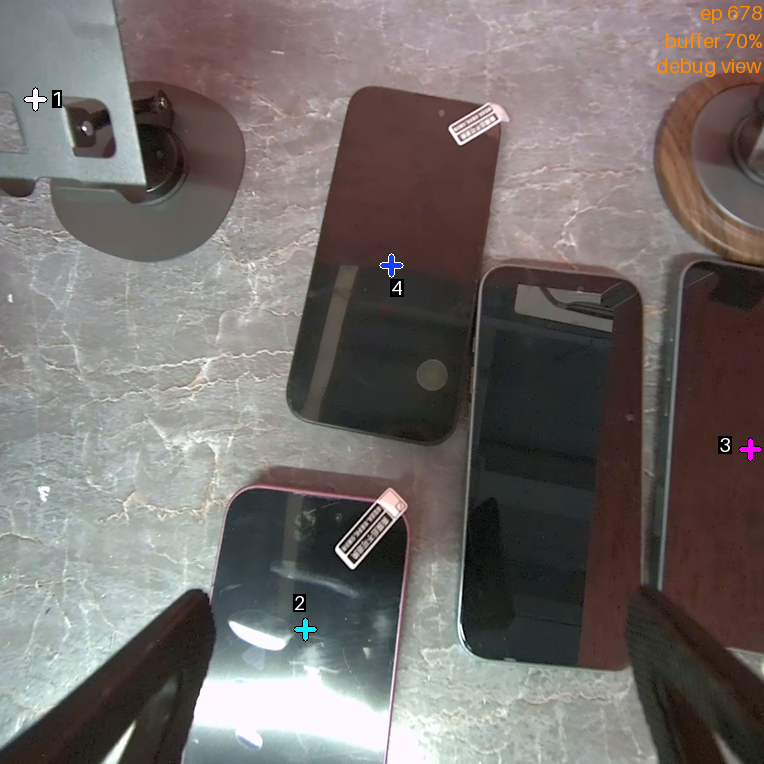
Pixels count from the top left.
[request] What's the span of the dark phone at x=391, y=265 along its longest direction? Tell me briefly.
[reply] Maybe 14.7 centimetres.
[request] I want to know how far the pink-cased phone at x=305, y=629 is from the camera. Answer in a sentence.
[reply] It's about 15.7 centimetres away.
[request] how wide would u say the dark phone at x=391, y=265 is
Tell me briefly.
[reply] Probably around 7.1 centimetres.
